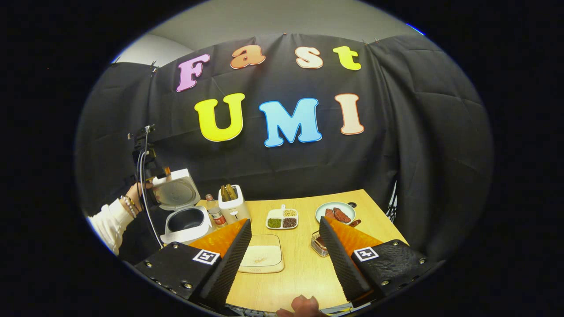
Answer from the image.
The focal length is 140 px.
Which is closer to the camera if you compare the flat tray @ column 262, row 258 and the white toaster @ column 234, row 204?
The flat tray

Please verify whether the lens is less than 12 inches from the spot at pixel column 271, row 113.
Nope

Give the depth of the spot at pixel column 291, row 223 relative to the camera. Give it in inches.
About 25 inches

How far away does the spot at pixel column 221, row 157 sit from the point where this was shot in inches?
About 32 inches

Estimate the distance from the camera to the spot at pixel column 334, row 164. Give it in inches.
About 34 inches

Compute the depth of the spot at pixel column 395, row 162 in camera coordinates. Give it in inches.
About 31 inches

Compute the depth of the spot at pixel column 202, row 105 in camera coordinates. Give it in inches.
About 28 inches

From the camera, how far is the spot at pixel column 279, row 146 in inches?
About 32 inches

